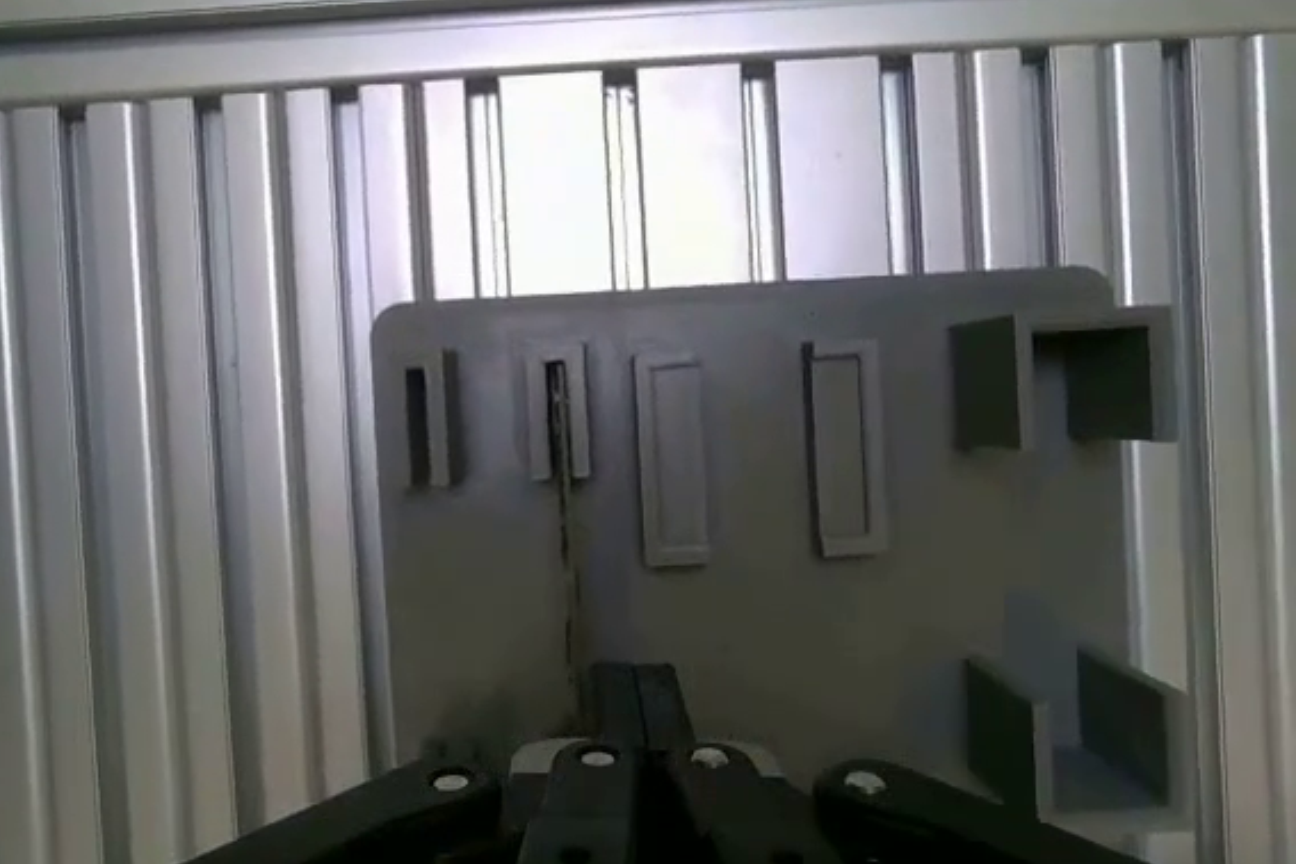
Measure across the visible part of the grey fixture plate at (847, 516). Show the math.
Actual size ≈ 20.6 cm
Edges: (387, 579), (1123, 548)
Size in the image = √((1123 − 387)² + (579 − 548)²) = 737 px
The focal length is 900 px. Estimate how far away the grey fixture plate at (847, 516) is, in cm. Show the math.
Depth = focal length × actual size / size in the image = 900 × 20.6 / 737 = 25.2 cm
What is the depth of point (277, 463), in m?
0.259
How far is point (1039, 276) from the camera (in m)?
0.248
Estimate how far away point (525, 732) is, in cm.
25.1
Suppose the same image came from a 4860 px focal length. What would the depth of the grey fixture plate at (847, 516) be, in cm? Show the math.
Depth = focal length × actual size / size in the image = 4860 × 20.6 / 737 = 135.8 cm
